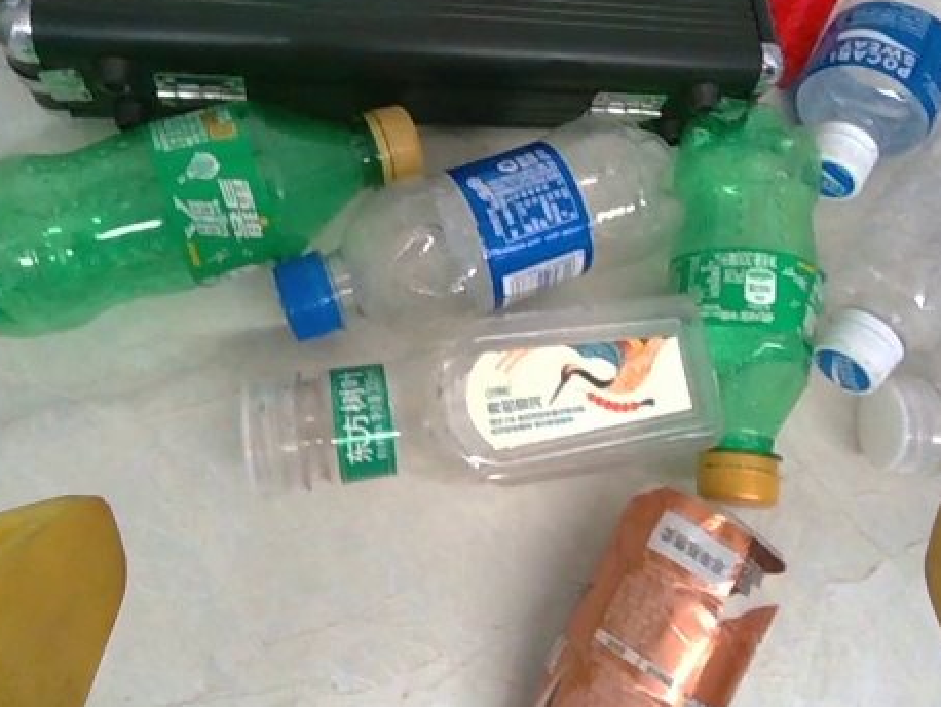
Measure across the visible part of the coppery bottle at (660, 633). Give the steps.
Actual size ≈ 5.7 cm
Endpoints: (584, 595), (744, 675)
Size in the image = √((744 - 584)² + (675 - 595)²) = 179 px
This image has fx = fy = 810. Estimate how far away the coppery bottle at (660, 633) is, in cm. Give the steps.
Depth = focal length · actual size / size in the image = 810 · 5.7 / 179 = 25.8 cm
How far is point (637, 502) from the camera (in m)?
0.28
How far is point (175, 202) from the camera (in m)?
0.26
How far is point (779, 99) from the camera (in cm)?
41.1
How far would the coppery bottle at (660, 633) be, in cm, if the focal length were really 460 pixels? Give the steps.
Depth = focal length · actual size / size in the image = 460 · 5.7 / 179 = 14.6 cm
